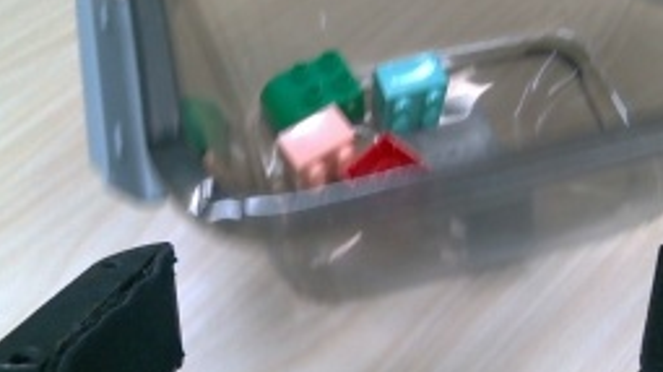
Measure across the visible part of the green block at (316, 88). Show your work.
Physical size ~ 5.2 cm
Endpoints: (260, 96), (361, 83)
Apparent size = sqrt((361 - 260)**2 + (96 - 83)**2) = 102 px
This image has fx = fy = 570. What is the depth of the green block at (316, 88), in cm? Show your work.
Distance = focal length * physical size / apparent size = 570 * 5.2 / 102 = 29.1 cm
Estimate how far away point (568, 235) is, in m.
0.25
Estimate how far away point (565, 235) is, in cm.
25.0
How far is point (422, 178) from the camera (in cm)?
14.0
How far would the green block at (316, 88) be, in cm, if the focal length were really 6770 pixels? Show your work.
Distance = focal length * physical size / apparent size = 6770 * 5.2 / 102 = 345.1 cm
